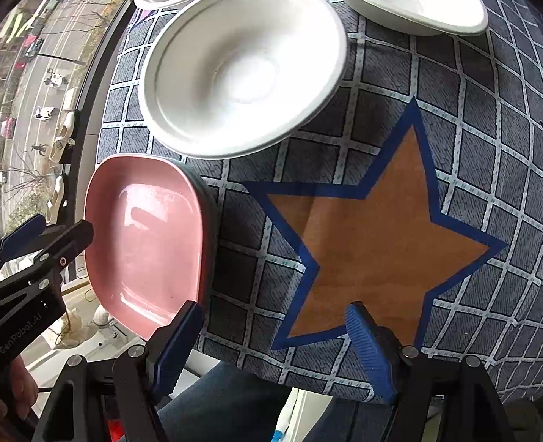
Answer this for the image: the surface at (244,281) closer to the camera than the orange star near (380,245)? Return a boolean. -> False
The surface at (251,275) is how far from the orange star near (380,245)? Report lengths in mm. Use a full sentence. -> The orange star near (380,245) and the surface at (251,275) sit about 87 mm from each other.
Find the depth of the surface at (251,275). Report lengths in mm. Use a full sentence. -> From the viewpoint of this photo, the surface at (251,275) is 157 mm away.
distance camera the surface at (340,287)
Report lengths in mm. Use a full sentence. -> The surface at (340,287) appears at a camera distance of 140 mm.
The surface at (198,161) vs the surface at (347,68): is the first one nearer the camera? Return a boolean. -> False
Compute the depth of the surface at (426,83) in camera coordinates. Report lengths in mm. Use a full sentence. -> The distance from the camera to the surface at (426,83) is 107 mm.
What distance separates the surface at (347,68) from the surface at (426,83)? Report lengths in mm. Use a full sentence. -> Between the surface at (347,68) and the surface at (426,83), the distance is 54 mm.
